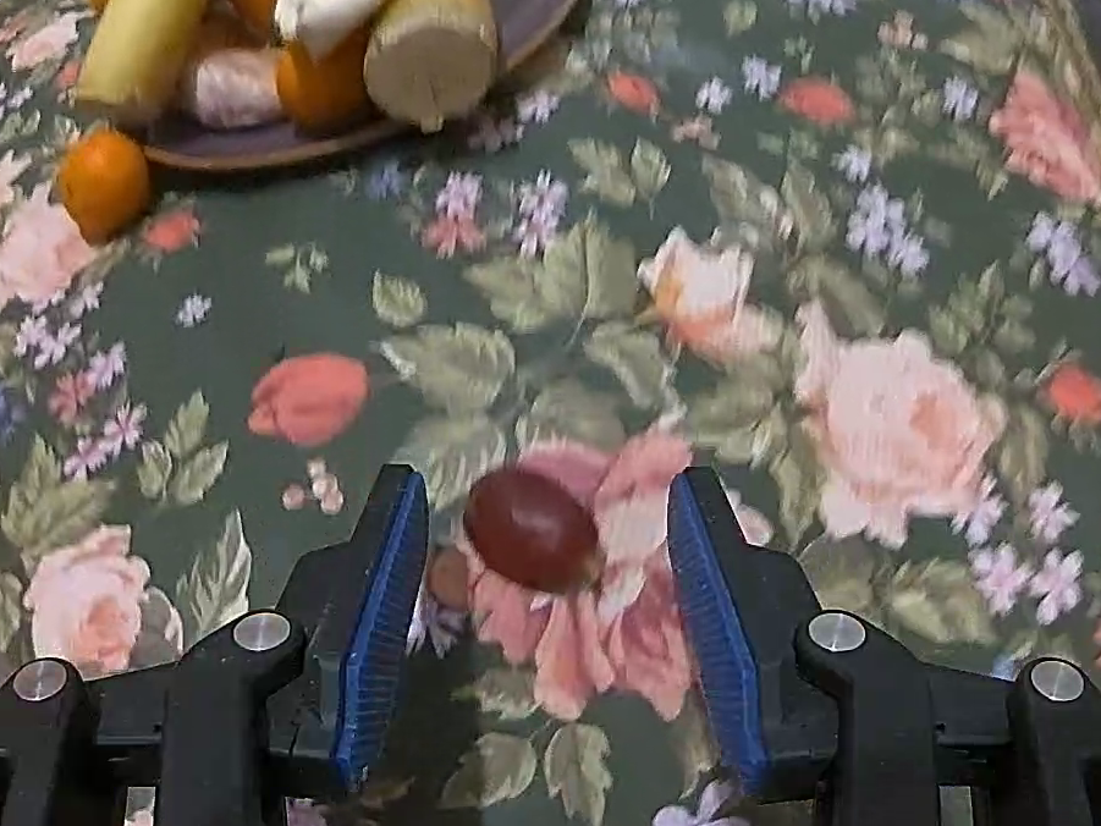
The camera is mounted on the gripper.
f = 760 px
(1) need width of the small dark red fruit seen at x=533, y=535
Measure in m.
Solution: 0.028 m.
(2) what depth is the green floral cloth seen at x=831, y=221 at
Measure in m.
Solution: 0.193 m.
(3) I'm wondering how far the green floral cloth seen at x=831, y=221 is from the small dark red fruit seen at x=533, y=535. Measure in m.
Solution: 0.120 m.
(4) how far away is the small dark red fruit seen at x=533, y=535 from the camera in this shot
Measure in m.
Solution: 0.129 m.
